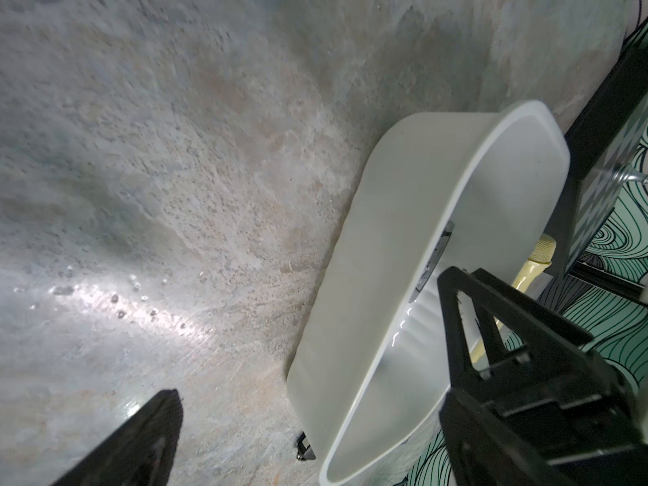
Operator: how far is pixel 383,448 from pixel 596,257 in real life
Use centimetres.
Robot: Somewhere around 82.9 cm.
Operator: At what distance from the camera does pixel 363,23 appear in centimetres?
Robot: Somewhere near 12.8 cm.
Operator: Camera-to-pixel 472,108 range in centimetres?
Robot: 20.8 cm.
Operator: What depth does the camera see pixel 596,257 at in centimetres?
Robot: About 73.5 cm.
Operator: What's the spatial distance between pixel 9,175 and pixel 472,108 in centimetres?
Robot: About 25.3 cm.
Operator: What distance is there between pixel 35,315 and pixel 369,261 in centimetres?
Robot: Close to 14.4 cm.
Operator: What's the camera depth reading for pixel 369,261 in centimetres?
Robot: It's about 15.0 cm away.
